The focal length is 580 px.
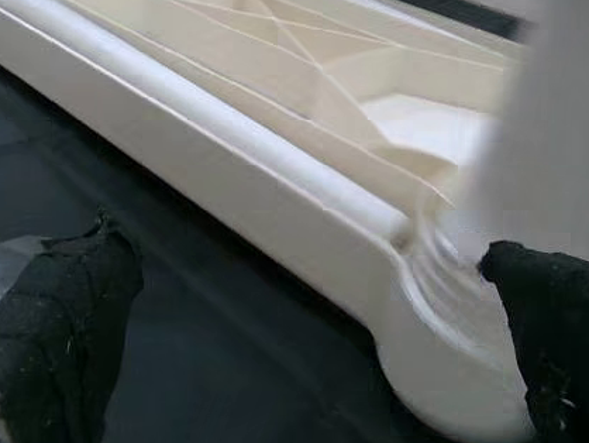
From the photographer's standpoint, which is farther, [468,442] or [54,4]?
[54,4]

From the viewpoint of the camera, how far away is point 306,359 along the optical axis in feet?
0.587

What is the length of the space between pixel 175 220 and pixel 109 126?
5.5 cm

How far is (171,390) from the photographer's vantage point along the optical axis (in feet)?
0.533

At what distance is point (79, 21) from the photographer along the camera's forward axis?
0.870ft

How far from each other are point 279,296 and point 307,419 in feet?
0.153

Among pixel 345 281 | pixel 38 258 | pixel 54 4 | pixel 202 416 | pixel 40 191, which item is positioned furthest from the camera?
pixel 54 4

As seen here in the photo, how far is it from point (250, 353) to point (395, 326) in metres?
0.045

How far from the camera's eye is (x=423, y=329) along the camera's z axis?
158 mm

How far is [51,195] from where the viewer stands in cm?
22.3

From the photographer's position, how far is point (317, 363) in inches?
7.01

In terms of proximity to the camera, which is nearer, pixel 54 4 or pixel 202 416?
pixel 202 416

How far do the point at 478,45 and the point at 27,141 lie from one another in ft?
0.866

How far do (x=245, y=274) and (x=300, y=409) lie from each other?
5.5 centimetres

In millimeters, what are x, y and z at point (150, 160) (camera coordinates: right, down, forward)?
(-56, -24, 223)

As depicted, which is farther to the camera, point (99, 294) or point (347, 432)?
point (347, 432)

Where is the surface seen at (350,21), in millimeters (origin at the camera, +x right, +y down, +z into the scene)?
(38, -136, 385)

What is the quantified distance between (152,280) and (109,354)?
0.114 m

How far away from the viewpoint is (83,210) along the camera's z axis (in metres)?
0.217

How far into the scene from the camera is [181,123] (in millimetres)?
215

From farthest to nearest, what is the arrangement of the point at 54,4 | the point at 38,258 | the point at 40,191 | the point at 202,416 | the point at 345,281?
1. the point at 54,4
2. the point at 40,191
3. the point at 345,281
4. the point at 202,416
5. the point at 38,258

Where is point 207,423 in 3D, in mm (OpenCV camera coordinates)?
(-23, 54, 156)

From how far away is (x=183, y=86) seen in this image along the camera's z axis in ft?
0.702
